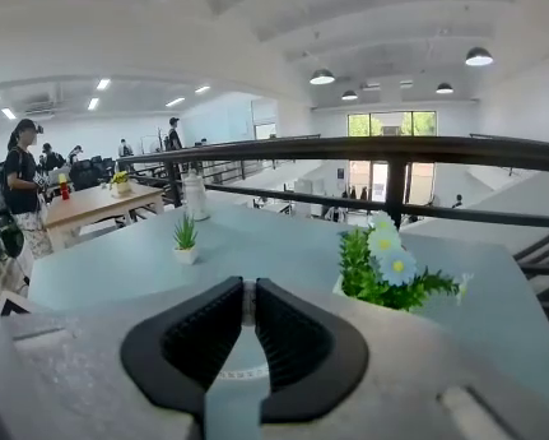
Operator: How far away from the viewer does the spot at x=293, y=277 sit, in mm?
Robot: 413 mm.
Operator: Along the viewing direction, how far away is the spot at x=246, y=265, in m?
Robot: 0.456 m.
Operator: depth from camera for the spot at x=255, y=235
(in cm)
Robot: 59.4 cm.
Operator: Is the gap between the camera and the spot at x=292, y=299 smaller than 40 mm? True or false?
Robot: False.
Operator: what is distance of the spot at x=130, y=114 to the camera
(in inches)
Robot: 157.5 in.
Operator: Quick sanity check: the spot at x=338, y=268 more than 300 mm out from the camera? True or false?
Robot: True.
